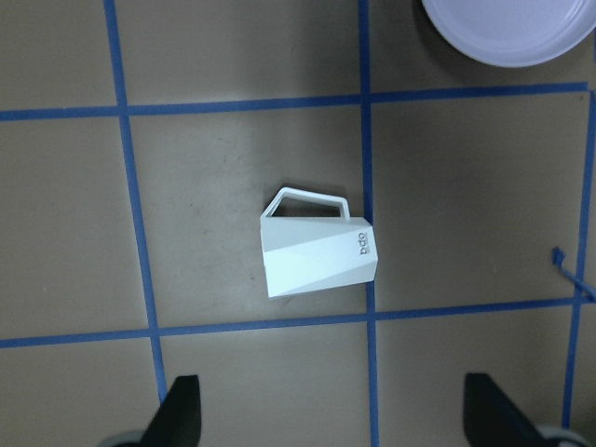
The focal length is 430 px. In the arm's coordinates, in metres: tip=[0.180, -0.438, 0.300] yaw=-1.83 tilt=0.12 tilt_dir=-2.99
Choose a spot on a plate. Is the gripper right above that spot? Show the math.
Plate: at (501, 33)
Going straight down, the gripper lands at: (301, 231)
Offset right in the image ~ 0.201 m
Offset up in the image ~ 0.182 m
Image right, in the arm's axes = (cos(yaw), sin(yaw)) = (cos(-1.83), sin(-1.83)) = (-0.256, -0.967)
Image up, in the arm's axes = (-sin(yaw), cos(yaw)) = (0.967, -0.256)
Move = offset right * image right + offset up * image up = 0.201 * (-0.256, -0.967) + 0.182 * (0.967, -0.256) = (0.125, -0.241) m
Target = tip + move = (0.180, -0.438) + (0.125, -0.241) = (0.305, -0.679) m
Length of the move = sqrt(0.125**2 + (-0.241)**2) = 0.271 m
Lined up (within 0.02 m)? 0.271 >= 0.02, so no
